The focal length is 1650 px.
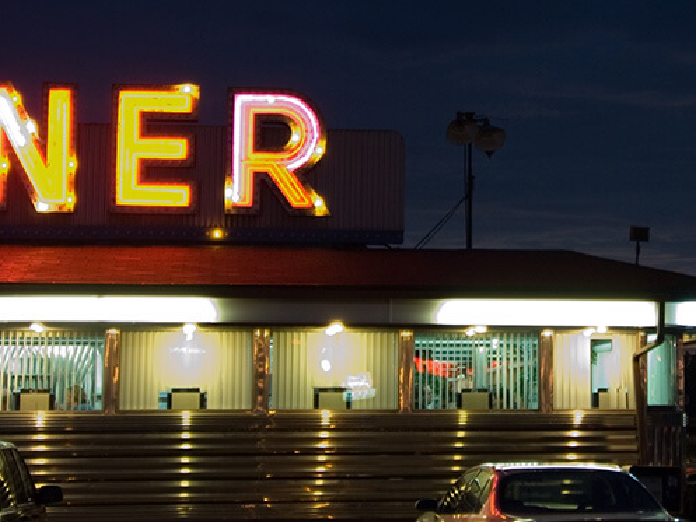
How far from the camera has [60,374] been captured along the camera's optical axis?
21.3m

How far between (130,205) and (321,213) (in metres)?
2.62

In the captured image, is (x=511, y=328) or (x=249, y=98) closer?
(x=511, y=328)

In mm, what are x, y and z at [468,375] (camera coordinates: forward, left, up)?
(21519, -1567, -1502)

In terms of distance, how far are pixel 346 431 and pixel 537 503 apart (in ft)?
24.3

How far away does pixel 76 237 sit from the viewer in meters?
23.6

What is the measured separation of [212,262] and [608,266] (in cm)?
531

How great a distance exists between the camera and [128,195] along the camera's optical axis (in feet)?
76.9

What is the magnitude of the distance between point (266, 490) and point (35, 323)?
11.8ft

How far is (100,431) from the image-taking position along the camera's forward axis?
20920mm

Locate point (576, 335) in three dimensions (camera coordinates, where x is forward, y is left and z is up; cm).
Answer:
(2168, -301, -99)

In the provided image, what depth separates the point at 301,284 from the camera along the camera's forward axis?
1974 centimetres

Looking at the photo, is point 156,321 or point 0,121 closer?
point 156,321

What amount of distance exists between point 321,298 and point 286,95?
534 centimetres

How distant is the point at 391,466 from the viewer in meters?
20.9

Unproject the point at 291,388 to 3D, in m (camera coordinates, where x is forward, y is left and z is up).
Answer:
(21.41, 0.71, -1.63)

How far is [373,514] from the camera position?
68.2 ft

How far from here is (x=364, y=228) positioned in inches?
941

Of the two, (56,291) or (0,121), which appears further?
(0,121)

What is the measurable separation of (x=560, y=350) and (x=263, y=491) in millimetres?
4277

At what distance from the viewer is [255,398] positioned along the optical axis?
21136mm
